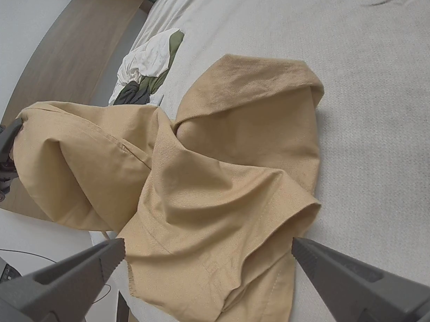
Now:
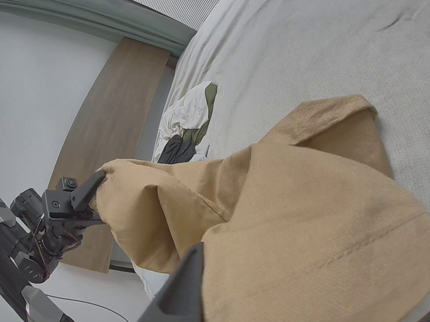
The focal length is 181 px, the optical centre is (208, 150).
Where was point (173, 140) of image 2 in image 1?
[129, 87]
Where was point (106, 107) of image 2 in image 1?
[67, 45]
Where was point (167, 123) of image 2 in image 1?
[126, 67]
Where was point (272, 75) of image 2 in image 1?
[240, 29]
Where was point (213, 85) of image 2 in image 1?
[180, 33]
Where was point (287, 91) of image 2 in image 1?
[251, 47]
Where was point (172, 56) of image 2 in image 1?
out of view
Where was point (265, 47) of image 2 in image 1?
[241, 1]
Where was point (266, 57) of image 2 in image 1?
[239, 11]
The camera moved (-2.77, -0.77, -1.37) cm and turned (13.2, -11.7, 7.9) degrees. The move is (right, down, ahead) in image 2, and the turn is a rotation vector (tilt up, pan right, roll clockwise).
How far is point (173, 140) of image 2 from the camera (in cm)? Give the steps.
Same point in image 1: (129, 87)
Lens distortion: too large to triangulate
Depth ≈ 53.1 cm
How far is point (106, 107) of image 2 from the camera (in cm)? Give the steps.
Same point in image 1: (67, 45)
Lens distortion: too large to triangulate
Depth ≈ 96.8 cm
